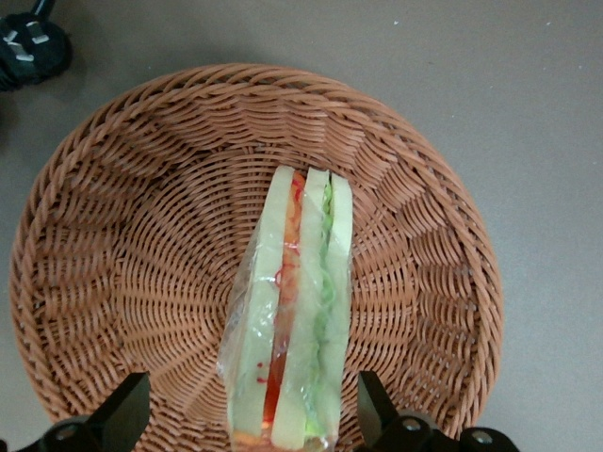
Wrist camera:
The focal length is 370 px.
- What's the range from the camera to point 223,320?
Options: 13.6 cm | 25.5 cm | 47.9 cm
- 25.5 cm
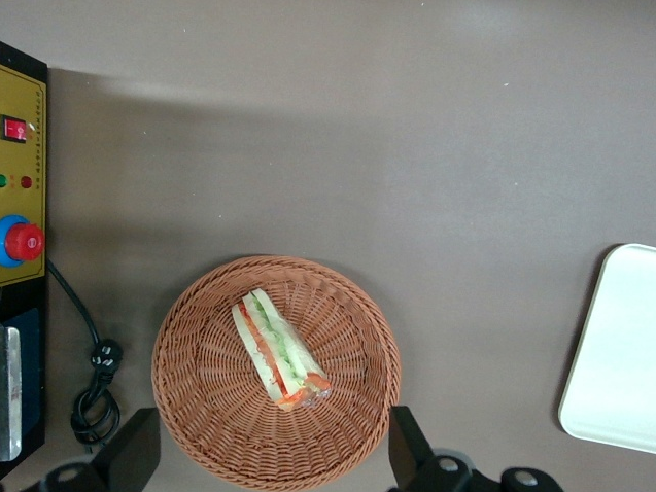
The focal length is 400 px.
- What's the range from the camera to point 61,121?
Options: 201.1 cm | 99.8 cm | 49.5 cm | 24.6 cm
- 49.5 cm
